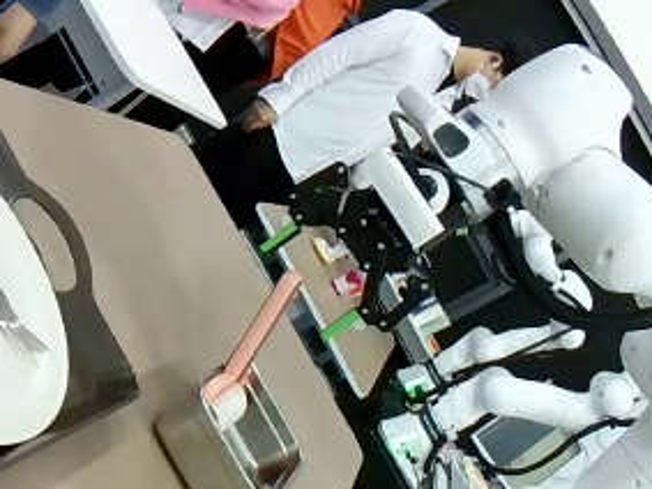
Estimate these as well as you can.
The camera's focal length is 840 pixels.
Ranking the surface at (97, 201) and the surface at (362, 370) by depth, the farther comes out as the surface at (362, 370).
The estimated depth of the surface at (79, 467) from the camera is 21.0 inches.
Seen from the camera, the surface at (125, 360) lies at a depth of 24.8 inches.
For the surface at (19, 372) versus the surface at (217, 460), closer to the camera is the surface at (19, 372).
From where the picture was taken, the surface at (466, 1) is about 201.6 inches away.
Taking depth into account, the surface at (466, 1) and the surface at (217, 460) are 192.6 inches apart.
